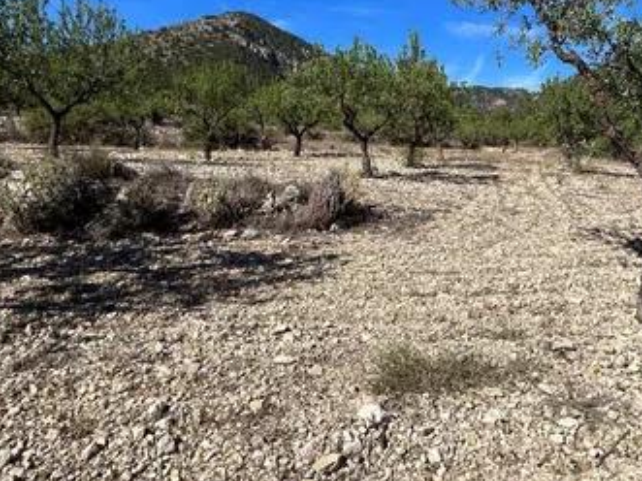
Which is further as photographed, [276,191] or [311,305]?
[276,191]

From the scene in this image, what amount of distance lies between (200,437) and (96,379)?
198cm

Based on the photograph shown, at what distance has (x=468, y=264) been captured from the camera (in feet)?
40.6

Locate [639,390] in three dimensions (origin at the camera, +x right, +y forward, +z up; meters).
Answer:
(3.82, 6.73, -1.79)

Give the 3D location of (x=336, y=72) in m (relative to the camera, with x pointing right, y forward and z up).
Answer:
(0.83, 29.16, 8.89)

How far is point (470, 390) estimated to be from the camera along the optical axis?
681 cm

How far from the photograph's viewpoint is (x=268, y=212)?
16.0 meters

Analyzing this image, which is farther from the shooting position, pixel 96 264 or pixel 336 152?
pixel 336 152

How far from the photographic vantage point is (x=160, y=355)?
798 cm

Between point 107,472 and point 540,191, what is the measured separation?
76.6ft

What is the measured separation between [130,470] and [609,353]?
6128 millimetres

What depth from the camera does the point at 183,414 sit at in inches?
258

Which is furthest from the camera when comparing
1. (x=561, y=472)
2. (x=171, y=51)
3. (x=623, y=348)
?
(x=171, y=51)

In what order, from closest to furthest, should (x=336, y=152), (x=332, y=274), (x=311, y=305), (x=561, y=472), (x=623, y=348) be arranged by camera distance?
(x=561, y=472)
(x=623, y=348)
(x=311, y=305)
(x=332, y=274)
(x=336, y=152)

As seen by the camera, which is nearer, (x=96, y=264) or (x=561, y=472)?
(x=561, y=472)

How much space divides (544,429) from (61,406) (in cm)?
520

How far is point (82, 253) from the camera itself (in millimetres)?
13222

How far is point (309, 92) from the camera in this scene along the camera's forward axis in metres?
30.2

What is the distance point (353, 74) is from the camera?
2924cm

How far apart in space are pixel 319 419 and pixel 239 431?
821mm

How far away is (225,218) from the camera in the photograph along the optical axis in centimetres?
1577

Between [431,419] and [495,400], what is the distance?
88cm

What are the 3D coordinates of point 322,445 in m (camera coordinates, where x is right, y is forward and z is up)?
(0.05, 5.91, -1.98)
